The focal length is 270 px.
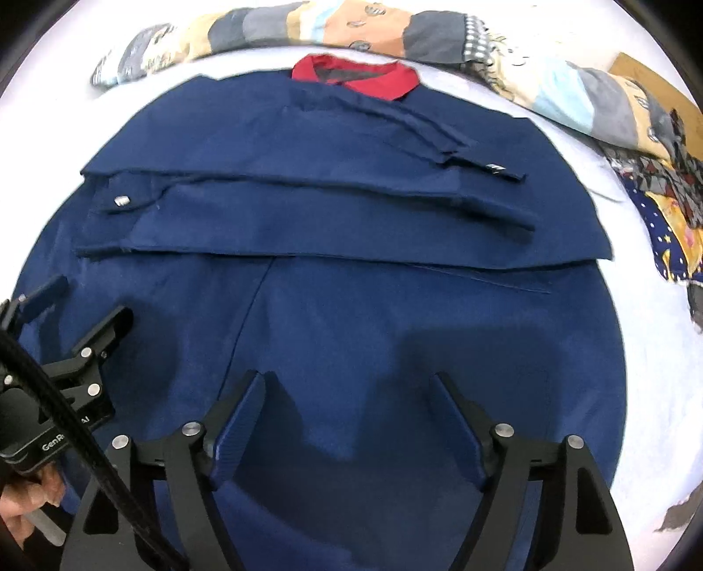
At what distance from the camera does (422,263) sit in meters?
0.145

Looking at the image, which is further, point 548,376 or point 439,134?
point 439,134

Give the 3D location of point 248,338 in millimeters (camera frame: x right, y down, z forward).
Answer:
(-48, 17, 124)

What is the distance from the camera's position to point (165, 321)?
0.415ft

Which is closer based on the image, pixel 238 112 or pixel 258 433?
pixel 258 433

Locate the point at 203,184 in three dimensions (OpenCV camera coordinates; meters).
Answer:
(-0.109, -0.090, 0.171)

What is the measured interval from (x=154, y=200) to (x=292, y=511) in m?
0.230

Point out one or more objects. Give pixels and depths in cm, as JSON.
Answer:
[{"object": "red collar", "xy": [356, 75], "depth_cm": 25.9}]

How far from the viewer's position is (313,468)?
10.2 cm

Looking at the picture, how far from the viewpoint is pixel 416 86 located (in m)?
0.257

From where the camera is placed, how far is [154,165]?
17.4cm

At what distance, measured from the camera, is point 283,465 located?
10.2cm

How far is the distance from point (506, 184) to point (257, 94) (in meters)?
0.270

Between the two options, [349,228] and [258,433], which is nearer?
[258,433]

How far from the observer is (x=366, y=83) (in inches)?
9.25

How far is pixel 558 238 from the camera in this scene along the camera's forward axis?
0.462 feet

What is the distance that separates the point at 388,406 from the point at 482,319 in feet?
0.222

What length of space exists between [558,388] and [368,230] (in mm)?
145
